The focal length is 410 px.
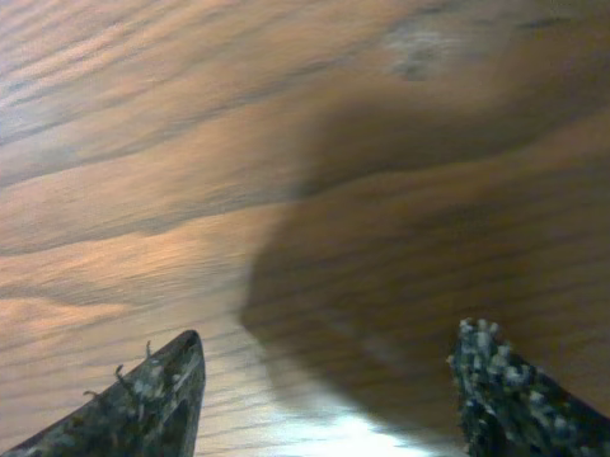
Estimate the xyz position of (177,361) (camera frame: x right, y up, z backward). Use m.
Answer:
(-0.025, -0.026, -0.083)

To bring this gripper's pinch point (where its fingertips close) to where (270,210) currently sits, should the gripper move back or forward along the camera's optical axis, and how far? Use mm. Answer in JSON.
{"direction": "forward", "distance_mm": 19}

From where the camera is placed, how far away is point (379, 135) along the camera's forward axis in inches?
4.06

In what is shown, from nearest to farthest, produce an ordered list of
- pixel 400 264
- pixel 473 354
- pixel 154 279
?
pixel 473 354
pixel 400 264
pixel 154 279

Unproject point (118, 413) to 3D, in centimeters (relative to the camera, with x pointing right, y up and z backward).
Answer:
(-2.9, -2.9, -6.6)

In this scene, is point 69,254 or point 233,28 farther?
point 69,254

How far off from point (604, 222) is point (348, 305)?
0.061 m

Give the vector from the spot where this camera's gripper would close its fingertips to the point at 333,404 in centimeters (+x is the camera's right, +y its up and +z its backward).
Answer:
(0.4, -1.1, -1.2)

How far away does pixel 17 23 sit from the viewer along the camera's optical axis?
0.489ft

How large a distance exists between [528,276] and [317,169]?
5.7 centimetres

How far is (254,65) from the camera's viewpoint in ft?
0.380

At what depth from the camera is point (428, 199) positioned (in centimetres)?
9.9

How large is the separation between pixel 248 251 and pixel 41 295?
0.265 ft

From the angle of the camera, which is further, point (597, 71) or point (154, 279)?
point (154, 279)

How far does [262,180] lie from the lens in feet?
0.376

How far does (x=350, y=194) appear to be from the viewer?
10.6 cm

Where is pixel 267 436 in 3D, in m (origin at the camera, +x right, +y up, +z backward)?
(-0.010, -0.057, -0.113)

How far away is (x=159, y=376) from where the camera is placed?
3.01 inches

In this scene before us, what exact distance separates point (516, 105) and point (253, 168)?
2.68 inches

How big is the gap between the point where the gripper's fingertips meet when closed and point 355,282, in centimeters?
2.5

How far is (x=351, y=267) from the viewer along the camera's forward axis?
0.105 meters

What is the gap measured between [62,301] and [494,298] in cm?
13.3

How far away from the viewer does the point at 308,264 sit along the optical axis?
0.110 metres

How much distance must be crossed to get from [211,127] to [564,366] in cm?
10.8

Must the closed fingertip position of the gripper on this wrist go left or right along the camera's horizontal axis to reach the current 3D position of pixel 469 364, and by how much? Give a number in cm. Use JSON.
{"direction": "right", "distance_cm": 3.0}

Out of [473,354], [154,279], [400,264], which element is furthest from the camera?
[154,279]

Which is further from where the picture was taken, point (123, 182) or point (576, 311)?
point (123, 182)
